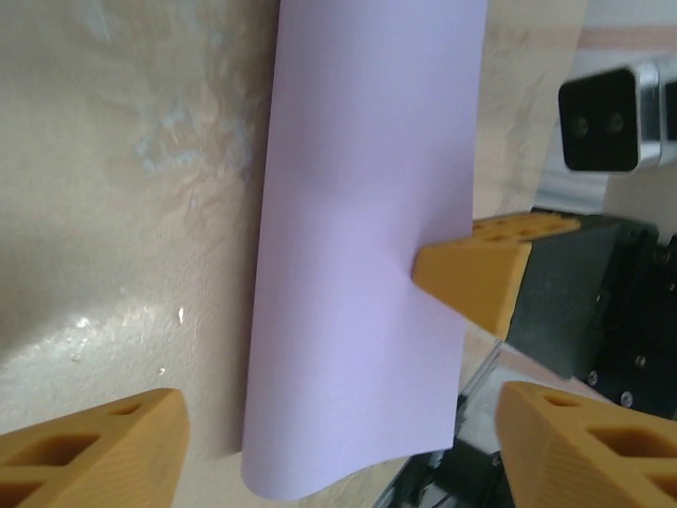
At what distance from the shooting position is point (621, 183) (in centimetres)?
17.9

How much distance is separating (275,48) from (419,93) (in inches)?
1.94

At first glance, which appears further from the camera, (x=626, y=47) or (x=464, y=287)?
(x=626, y=47)

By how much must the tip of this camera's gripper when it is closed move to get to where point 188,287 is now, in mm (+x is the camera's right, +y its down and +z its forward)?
(-47, -23, 37)

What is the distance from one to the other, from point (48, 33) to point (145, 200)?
42 mm

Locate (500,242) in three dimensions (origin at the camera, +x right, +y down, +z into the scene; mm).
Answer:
(60, -3, 147)

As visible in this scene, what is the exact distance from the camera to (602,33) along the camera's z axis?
22.07 inches

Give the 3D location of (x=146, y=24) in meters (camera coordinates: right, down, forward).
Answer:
(-0.045, -0.054, 0.097)

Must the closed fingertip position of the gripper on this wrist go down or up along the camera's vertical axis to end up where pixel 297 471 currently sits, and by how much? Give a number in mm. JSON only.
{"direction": "down", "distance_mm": 51}

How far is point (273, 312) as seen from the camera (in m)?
0.146

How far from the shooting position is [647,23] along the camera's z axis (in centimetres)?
53.5

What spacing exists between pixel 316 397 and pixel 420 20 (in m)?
0.133

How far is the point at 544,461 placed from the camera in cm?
7.3

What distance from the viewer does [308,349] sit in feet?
0.480

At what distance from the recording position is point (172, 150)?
113 millimetres

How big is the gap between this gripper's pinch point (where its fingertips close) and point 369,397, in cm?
7.4

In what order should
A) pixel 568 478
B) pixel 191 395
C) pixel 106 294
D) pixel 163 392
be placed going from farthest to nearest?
pixel 191 395, pixel 106 294, pixel 163 392, pixel 568 478

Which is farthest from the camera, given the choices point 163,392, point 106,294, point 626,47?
point 626,47

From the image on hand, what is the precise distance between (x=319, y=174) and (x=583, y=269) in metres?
0.100

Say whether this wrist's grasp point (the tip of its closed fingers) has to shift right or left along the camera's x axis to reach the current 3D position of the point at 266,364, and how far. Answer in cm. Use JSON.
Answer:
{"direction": "left", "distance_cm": 2.6}

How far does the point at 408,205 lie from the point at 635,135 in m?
0.094

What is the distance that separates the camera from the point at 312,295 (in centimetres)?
14.2

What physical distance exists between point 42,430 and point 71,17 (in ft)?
0.267

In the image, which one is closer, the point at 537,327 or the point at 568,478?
the point at 568,478

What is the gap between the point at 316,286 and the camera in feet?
0.463

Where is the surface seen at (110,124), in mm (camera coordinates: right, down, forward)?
(-53, -30, 97)

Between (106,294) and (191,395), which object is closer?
(106,294)
